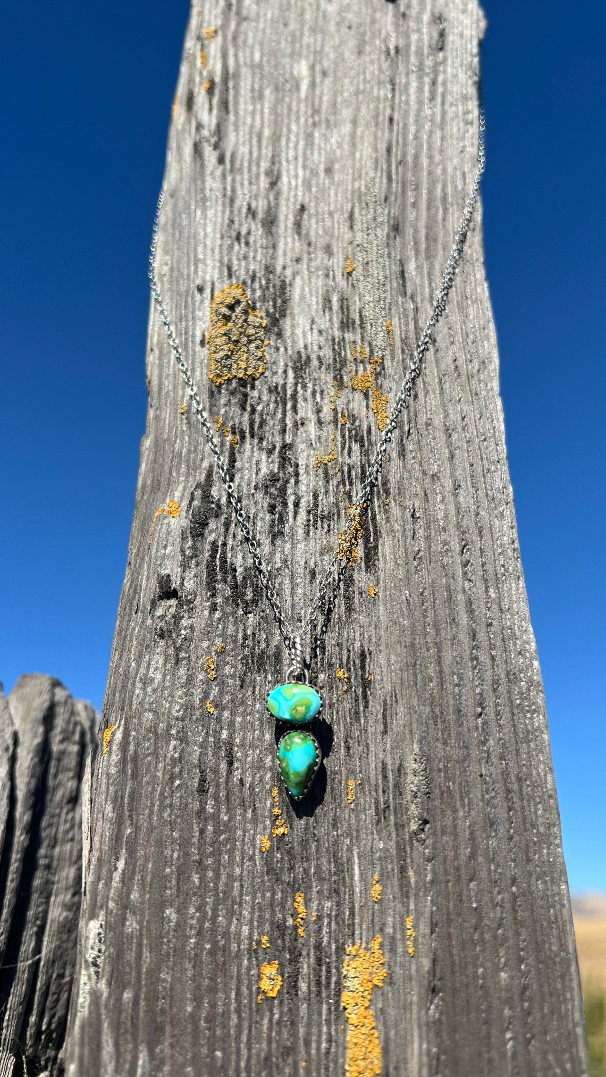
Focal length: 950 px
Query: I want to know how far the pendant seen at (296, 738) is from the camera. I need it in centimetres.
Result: 21.5 centimetres.
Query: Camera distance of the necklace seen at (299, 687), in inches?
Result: 8.8 inches.
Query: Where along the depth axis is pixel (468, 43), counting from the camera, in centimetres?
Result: 29.2 centimetres.
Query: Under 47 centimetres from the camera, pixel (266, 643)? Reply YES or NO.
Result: YES.
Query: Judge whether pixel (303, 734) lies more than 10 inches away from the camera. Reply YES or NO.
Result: NO.
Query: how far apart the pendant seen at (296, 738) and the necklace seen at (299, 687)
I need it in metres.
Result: 0.013 metres.
